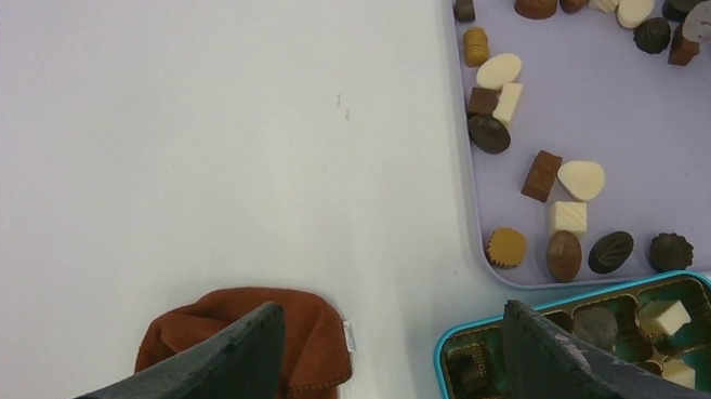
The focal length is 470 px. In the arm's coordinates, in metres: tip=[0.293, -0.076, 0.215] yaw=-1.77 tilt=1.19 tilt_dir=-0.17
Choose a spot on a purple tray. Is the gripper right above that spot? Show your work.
Purple tray: at (624, 110)
Going straight down, the gripper lands at: (416, 361)
Error right in the image ≈ 0.176 m
Error up in the image ≈ 0.197 m
Image right, in the arm's axes = (cos(yaw), sin(yaw)) = (cos(-1.77), sin(-1.77)) = (-0.198, -0.980)
Image up, in the arm's axes = (-sin(yaw), cos(yaw)) = (0.980, -0.198)
Move = error right × image right + error up × image up = 0.176 × (-0.198, -0.980) + 0.197 × (0.980, -0.198) = (0.158, -0.211) m
New position = tip + move = (0.293, -0.076) + (0.158, -0.211) = (0.451, -0.287) m
Length of the move = √(0.158² + (-0.211)²) = 0.264 m
Lined up (within 0.02 m)? 0.264 ≥ 0.02, so no
